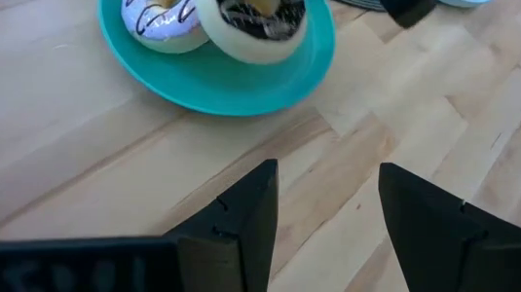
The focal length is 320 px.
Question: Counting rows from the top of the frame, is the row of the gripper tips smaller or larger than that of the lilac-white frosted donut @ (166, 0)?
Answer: larger

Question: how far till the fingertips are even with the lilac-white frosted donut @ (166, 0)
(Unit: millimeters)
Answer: 169

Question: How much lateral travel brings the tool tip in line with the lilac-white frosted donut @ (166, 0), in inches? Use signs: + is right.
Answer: -4.8

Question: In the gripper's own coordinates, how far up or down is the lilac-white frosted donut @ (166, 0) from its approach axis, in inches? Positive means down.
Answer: -2.4

